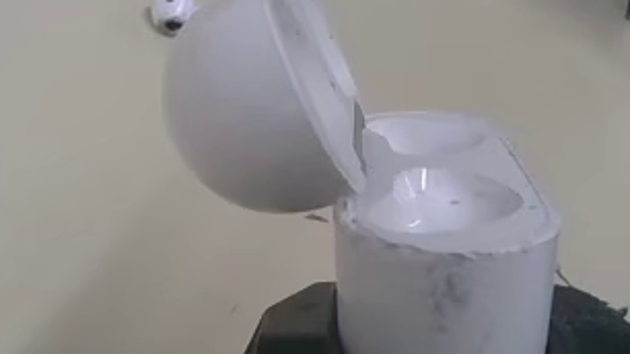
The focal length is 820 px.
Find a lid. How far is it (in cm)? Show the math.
Location: (262, 112)
Endpoints: (211, 2), (314, 208)
Span in the image = √((314 − 211)² + (208 − 2)²) = 230 px
True span ≈ 2.1 cm
Distance = focal length × true span / span in the image = 820 × 2.1 / 230 = 7.5 cm
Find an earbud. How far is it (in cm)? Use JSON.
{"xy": [169, 5], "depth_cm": 26.4}
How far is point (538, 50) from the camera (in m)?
0.366
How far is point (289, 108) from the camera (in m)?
0.069
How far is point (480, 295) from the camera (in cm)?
6.7
